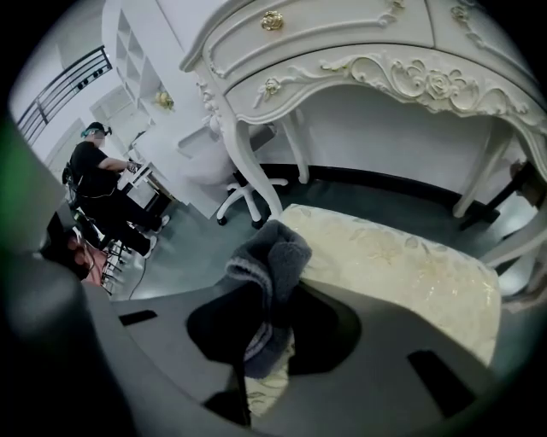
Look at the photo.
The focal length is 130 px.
pixel <189, 227> distance from viewpoint = 41.3 inches.
nearer item, pixel <289, 208> vs pixel <167, 132> = Pixel <289, 208>.
pixel <327, 234> distance from viewpoint = 5.2 inches.
far object pixel <226, 127> vs pixel <281, 195> = Pixel <281, 195>.
pixel <273, 150> depth from viewpoint = 33.1 inches.
